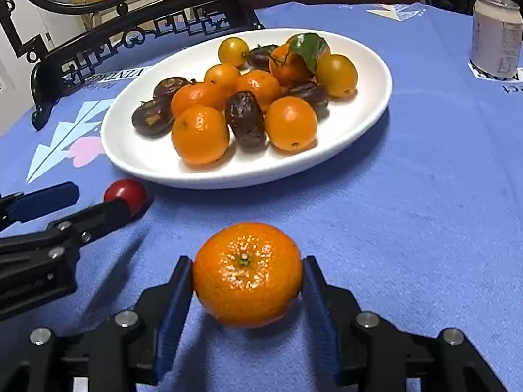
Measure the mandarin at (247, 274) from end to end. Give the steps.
Physical size ≈ 4.1 cm
Edges: (193, 278), (302, 271)
Apparent size = √((302 − 193)² + (278 − 271)²) = 109 px
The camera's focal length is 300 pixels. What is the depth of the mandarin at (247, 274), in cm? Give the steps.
Distance = focal length × physical size / apparent size = 300 × 4.1 / 109 = 11.3 cm
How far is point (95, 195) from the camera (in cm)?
23.2
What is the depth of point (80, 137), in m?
0.32
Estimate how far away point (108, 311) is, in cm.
15.5
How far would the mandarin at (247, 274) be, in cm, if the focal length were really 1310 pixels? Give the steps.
Distance = focal length × physical size / apparent size = 1310 × 4.1 / 109 = 49.3 cm
